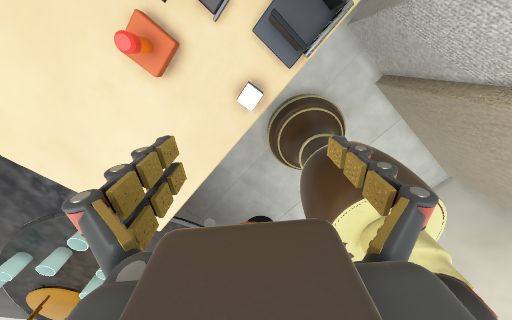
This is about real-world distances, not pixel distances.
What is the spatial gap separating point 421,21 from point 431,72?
0.282 metres

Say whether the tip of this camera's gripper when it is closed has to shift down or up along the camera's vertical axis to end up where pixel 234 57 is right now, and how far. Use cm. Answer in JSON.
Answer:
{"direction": "up", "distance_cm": 25.6}

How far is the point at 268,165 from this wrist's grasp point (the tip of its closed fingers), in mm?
1389

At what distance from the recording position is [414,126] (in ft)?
4.205

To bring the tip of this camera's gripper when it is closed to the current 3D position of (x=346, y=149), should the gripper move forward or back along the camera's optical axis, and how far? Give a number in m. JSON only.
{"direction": "back", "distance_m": 0.028}

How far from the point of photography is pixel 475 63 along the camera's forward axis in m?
0.641

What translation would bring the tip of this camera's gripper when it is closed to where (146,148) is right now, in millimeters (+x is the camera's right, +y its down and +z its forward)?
(-76, -1, -36)

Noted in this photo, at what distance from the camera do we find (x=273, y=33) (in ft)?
1.462

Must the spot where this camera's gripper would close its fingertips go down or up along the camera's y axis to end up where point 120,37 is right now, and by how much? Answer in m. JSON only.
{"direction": "up", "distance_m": 0.224}

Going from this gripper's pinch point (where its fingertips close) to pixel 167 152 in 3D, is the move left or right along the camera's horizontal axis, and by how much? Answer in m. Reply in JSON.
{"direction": "left", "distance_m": 0.067}

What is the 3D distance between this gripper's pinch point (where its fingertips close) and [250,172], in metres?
1.417

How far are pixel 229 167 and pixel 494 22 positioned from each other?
1426 mm

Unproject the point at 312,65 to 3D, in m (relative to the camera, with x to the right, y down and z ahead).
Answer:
(0.367, -0.613, 1.211)

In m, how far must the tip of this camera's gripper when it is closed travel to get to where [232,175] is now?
1.442

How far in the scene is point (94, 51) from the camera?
1.529 feet

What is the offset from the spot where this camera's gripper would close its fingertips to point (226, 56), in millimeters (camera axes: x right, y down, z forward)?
(-74, -258, 309)

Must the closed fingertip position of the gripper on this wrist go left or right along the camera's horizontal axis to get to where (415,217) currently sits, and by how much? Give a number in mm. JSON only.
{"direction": "right", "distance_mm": 72}

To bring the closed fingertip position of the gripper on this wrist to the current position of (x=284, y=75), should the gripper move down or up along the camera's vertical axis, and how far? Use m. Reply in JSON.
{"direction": "up", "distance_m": 0.220}

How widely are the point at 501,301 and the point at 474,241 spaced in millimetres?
351

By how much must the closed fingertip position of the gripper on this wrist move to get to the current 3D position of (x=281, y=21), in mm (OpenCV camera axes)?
(53, -272, 208)
